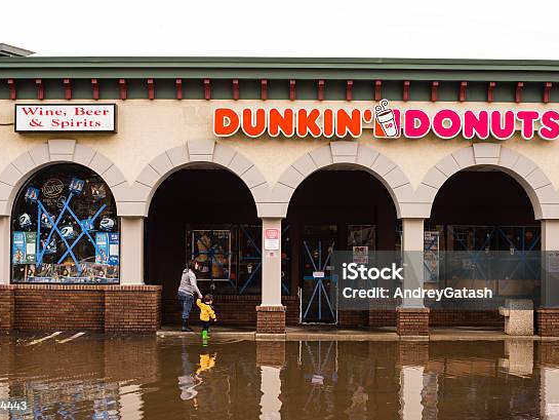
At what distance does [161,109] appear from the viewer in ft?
60.8

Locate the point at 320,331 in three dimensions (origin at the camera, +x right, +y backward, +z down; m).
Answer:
(1.01, -19.60, 2.98)

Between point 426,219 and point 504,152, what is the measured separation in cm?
285

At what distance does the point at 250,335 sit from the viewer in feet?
60.7

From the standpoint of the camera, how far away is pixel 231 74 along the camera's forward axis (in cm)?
1820

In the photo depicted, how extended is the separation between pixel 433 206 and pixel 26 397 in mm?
12969

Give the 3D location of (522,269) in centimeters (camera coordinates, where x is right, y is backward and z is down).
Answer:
(659, -2163, 161)

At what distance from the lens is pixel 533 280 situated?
21.3 meters

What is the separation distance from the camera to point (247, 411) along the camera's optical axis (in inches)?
442

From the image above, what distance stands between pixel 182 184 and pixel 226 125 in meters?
3.86

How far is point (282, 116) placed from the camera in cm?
1828

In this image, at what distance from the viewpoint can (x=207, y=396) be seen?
39.6 ft

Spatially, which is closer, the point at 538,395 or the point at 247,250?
the point at 538,395

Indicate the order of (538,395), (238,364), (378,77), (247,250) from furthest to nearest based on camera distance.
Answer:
(247,250) → (378,77) → (238,364) → (538,395)

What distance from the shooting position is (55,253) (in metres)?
19.3

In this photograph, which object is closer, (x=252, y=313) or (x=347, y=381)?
(x=347, y=381)

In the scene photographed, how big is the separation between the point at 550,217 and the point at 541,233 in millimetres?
2228

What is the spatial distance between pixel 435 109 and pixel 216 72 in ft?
16.9

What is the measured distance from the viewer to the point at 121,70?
18.2m

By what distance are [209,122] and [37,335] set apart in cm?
630

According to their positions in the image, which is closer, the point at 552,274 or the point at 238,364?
the point at 238,364

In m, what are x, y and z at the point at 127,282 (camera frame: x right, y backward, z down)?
(-3.54, -18.57, 1.70)

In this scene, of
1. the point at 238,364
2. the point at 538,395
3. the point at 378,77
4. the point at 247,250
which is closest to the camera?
the point at 538,395
